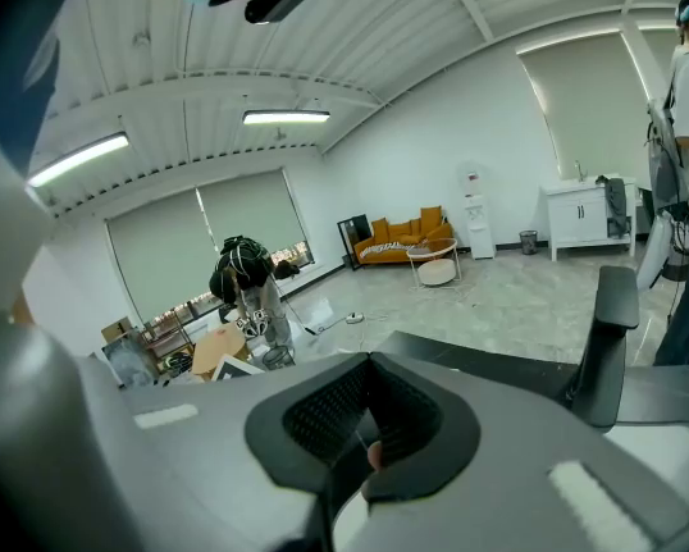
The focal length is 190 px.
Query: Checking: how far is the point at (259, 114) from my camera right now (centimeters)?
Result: about 153.5 centimeters
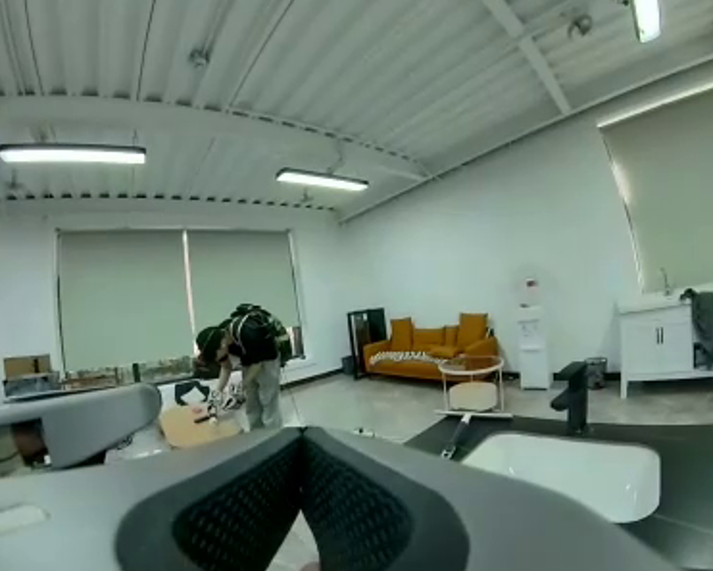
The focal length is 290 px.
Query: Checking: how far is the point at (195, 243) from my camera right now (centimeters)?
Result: about 346.2 centimeters
